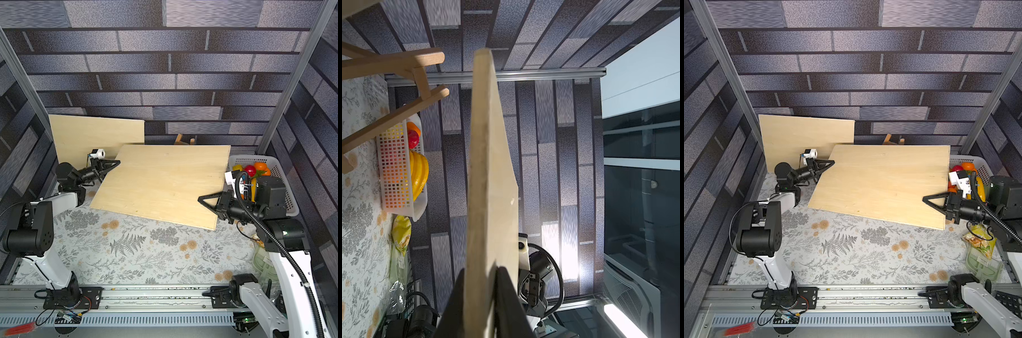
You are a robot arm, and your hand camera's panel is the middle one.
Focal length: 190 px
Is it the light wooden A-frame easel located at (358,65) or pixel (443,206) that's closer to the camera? light wooden A-frame easel located at (358,65)
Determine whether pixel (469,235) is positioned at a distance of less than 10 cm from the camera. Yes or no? yes
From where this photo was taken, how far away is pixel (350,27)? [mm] 407
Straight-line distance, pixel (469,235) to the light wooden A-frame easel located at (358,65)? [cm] 28.8
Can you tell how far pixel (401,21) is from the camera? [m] 0.435
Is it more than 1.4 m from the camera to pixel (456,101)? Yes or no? no
